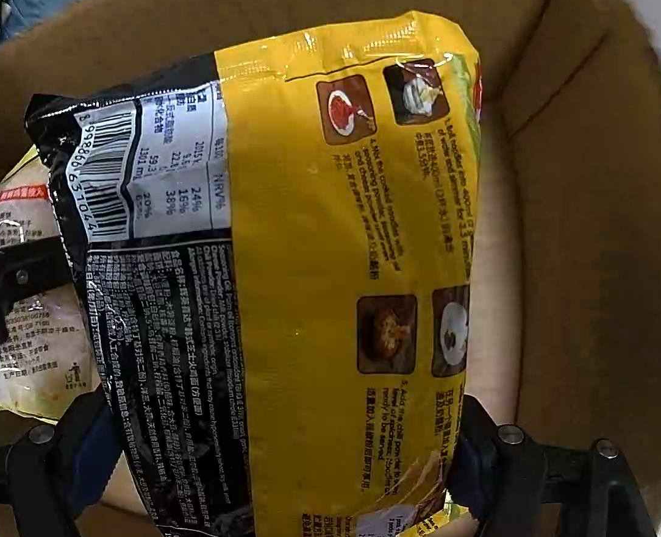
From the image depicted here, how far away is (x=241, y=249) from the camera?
7.0 centimetres

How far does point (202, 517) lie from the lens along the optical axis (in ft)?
0.255

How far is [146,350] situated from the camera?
72mm

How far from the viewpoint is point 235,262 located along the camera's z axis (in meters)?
0.071

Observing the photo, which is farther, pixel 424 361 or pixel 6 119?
pixel 6 119

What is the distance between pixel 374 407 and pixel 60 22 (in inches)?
8.34

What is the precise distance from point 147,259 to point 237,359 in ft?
0.090

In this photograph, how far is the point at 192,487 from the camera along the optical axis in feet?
0.250

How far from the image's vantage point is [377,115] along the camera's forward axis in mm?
69

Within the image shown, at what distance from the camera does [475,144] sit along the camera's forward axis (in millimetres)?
70

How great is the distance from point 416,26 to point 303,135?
0.037 metres

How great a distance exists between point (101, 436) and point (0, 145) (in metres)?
0.287

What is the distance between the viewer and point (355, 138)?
70 mm

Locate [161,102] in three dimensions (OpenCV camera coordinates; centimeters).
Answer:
(-3.5, -3.6, 6.8)

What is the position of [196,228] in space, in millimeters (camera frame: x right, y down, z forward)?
(-26, -8, 70)

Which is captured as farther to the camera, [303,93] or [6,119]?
[6,119]

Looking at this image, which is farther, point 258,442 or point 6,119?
point 6,119
